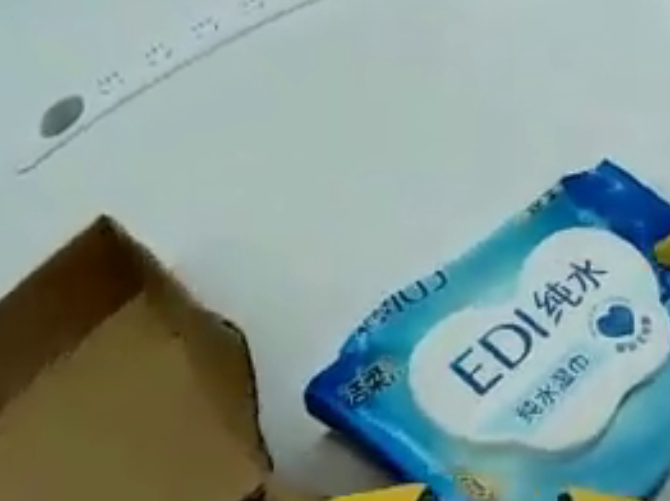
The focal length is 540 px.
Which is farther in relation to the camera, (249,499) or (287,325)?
(287,325)

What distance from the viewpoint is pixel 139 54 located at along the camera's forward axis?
1.279 ft

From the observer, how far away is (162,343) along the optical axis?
0.654ft

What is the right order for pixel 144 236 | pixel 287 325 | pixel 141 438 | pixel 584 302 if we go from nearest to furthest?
pixel 141 438
pixel 584 302
pixel 287 325
pixel 144 236

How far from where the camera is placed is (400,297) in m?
0.21

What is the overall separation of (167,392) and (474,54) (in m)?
0.29

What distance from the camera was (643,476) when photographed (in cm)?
15.2

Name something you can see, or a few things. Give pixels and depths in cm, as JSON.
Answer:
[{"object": "large white round table", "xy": [423, 11], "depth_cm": 37.7}]

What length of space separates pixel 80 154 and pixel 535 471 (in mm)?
327

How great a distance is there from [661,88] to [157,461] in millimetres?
364

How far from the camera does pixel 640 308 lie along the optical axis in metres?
0.18

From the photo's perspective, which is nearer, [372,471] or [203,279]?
[372,471]

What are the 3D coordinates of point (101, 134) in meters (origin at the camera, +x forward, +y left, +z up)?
(0.343, 0.166, 0.076)

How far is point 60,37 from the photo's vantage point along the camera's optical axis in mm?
435

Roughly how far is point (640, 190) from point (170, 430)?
0.21 meters

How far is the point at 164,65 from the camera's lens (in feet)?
1.23

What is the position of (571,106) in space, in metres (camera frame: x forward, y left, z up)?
(0.305, -0.144, 0.092)

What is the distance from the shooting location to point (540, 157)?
284mm
